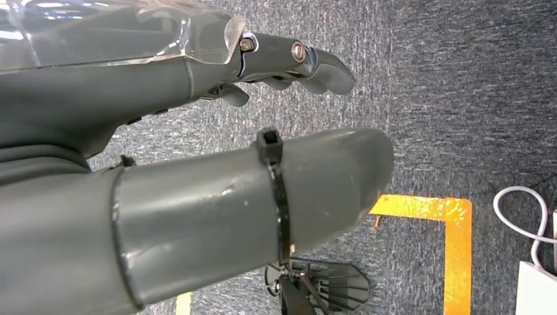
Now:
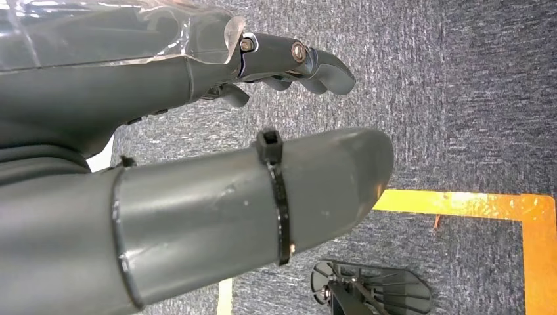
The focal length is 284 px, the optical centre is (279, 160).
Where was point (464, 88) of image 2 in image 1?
[406, 101]
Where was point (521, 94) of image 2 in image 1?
[451, 110]
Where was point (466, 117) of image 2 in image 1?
[406, 127]
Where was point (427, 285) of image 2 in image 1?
[367, 278]
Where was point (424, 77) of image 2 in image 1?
[372, 88]
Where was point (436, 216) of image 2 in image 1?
[377, 216]
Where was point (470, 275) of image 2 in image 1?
[403, 268]
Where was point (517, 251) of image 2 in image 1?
[441, 247]
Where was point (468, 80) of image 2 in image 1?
[409, 93]
